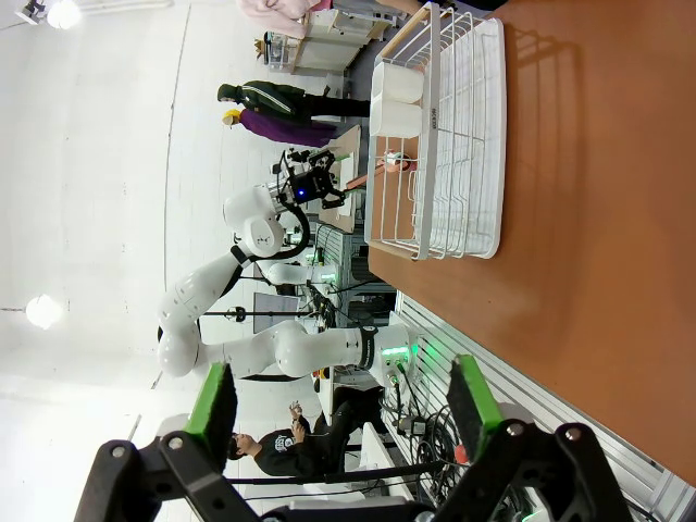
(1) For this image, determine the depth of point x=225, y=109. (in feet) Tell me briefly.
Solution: It's about 11.2 feet away.
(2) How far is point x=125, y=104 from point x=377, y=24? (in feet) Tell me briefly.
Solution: It's about 8.1 feet.
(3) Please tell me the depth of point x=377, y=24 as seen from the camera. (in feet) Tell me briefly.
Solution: 9.6 feet or so.
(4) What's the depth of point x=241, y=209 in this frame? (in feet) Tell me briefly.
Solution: It's 3.1 feet away.
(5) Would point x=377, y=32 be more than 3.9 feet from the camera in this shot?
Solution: Yep
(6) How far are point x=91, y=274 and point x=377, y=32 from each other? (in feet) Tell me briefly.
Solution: roughly 11.5 feet
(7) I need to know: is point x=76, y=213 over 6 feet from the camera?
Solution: Yep
